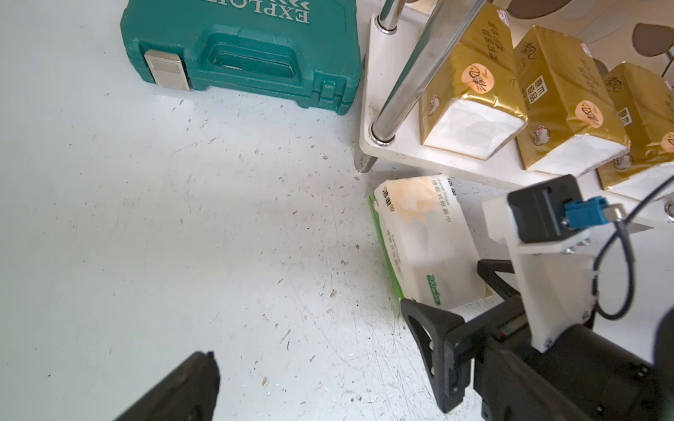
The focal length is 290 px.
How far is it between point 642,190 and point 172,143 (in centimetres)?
57.2

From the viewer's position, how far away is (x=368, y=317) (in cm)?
29.7

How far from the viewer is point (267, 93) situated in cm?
33.1

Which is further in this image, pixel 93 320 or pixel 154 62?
pixel 154 62

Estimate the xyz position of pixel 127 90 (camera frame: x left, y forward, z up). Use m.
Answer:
(0.222, 0.316, 0.120)

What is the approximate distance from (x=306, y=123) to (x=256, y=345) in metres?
0.238

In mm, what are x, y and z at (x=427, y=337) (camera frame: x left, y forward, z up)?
(-76, 237, -100)

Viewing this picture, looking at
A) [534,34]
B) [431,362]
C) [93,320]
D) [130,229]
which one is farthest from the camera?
[534,34]

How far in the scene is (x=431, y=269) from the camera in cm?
28.7

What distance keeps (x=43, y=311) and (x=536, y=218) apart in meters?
0.366

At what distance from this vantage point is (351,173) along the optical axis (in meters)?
0.350

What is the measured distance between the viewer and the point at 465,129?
0.278m

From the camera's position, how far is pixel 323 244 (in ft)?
1.022

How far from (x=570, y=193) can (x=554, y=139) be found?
0.168m

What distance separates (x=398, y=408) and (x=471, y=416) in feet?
0.273

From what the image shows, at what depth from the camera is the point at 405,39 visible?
361mm

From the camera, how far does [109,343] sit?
0.242 metres

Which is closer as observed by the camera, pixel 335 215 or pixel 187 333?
pixel 187 333

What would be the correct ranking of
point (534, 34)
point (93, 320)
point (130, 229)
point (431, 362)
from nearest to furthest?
point (431, 362), point (93, 320), point (130, 229), point (534, 34)

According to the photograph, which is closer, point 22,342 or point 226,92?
point 22,342

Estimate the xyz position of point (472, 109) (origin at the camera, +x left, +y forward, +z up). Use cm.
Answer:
(-12.6, 25.5, 8.8)

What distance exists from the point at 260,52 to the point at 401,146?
0.614 ft

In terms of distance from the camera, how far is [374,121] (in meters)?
0.294
